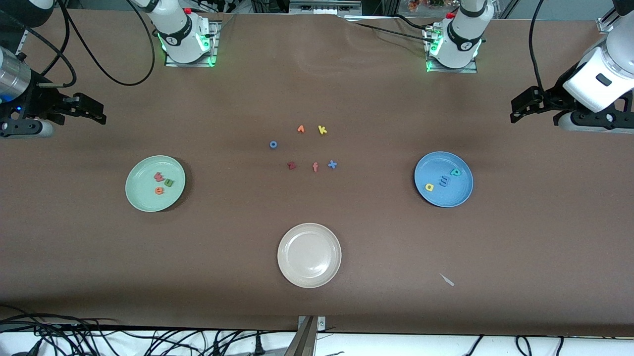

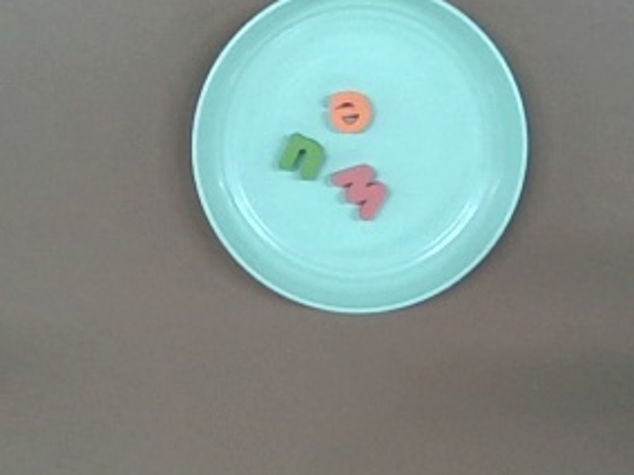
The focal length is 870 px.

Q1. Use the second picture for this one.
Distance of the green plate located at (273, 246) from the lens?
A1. 54.3 centimetres

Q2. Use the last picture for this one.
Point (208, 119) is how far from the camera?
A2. 51.4 centimetres

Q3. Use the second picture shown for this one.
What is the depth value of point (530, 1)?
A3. 51.4 centimetres

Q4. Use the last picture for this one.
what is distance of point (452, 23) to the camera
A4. 49.8 centimetres

